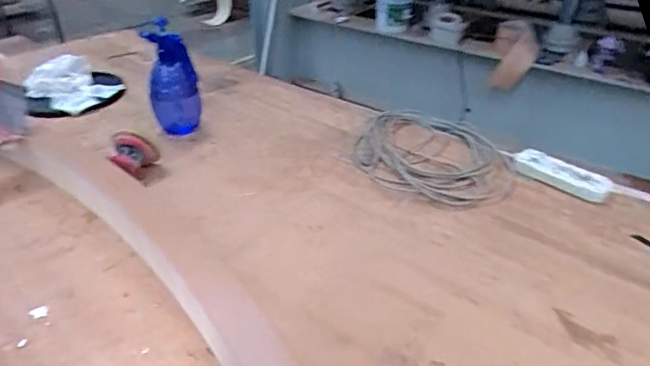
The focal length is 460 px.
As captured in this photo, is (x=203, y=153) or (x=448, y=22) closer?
(x=203, y=153)

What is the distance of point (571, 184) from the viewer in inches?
39.60

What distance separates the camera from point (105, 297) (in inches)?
30.42

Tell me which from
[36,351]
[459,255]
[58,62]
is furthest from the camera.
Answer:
[58,62]

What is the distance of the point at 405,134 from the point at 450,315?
59.6 cm

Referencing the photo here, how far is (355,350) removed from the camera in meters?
0.68

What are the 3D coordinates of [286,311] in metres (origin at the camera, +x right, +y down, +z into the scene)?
(-0.062, 0.208, 0.741)

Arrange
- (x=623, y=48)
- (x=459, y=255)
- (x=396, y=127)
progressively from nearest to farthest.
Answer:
(x=459, y=255) → (x=396, y=127) → (x=623, y=48)

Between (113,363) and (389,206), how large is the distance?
0.60 m

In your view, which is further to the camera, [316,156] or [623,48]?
[623,48]

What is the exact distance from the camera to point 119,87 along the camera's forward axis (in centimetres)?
137.6

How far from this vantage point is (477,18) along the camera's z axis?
245.1cm

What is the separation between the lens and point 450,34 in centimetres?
250.7

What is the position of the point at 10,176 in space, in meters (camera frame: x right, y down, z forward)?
(-0.703, -0.014, 1.018)

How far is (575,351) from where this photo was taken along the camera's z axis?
0.68m

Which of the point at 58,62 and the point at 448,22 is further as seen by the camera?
the point at 448,22

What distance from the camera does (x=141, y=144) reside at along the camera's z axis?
104.6cm

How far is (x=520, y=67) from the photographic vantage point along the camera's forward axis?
2280 millimetres

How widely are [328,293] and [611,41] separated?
2.05 m

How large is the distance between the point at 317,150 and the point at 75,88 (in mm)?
817

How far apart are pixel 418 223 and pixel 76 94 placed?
44.88 inches

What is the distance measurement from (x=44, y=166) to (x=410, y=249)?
2.698 feet

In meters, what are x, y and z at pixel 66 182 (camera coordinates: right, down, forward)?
(-0.560, -0.002, 0.988)
